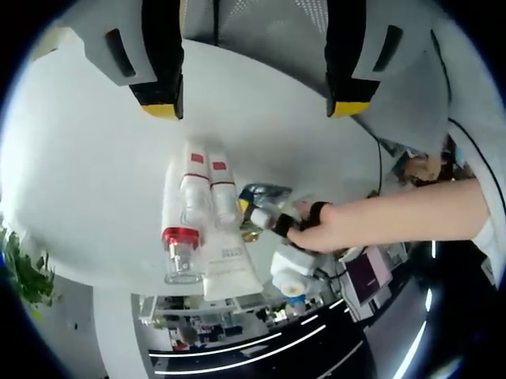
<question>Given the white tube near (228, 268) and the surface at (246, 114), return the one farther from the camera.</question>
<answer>The surface at (246, 114).</answer>
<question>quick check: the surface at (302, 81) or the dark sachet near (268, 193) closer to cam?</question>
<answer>The surface at (302, 81).</answer>
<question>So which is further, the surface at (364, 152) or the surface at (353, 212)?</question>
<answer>The surface at (364, 152).</answer>
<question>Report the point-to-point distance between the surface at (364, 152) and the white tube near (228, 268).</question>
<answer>Around 0.399 m.</answer>
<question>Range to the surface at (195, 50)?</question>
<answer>Around 0.129 m.</answer>
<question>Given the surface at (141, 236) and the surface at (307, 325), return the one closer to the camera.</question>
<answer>The surface at (141, 236).</answer>
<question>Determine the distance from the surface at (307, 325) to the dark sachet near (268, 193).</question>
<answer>Around 5.436 m.</answer>
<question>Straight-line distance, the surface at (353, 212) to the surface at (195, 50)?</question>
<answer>Around 0.262 m.</answer>
